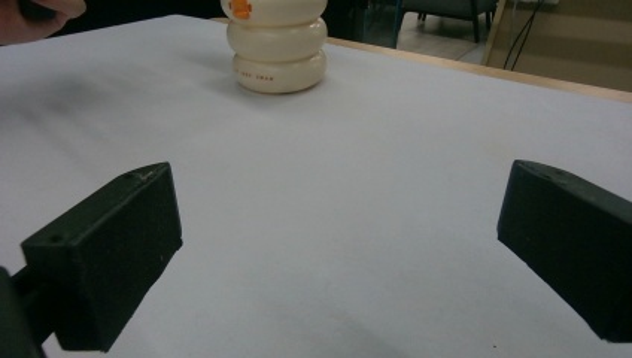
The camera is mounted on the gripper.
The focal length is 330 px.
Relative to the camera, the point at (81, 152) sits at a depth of 0.254 m.
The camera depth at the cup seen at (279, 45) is 0.302 m.
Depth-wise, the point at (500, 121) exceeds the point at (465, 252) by 0.114 m.
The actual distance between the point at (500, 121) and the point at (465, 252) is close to 0.168 m.
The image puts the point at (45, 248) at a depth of 0.054 m.
